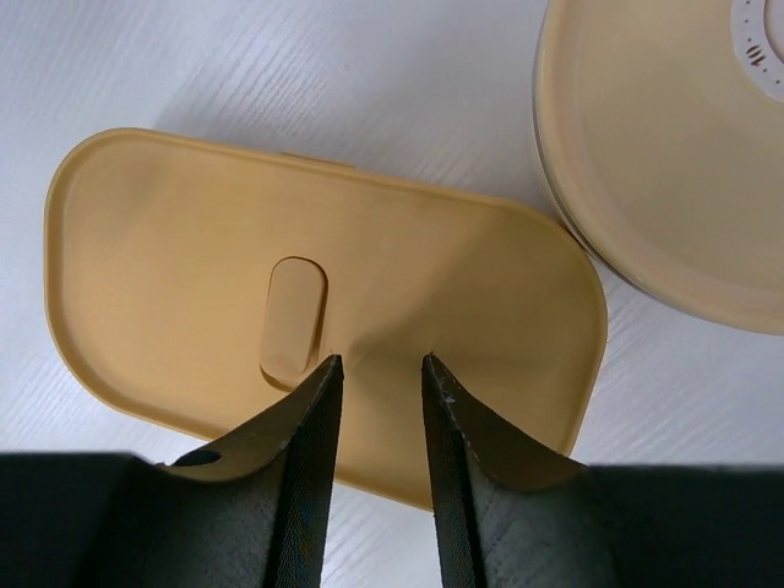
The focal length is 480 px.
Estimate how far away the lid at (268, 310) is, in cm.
16.2
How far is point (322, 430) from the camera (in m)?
0.099
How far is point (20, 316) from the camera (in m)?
0.243
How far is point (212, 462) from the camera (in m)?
0.071
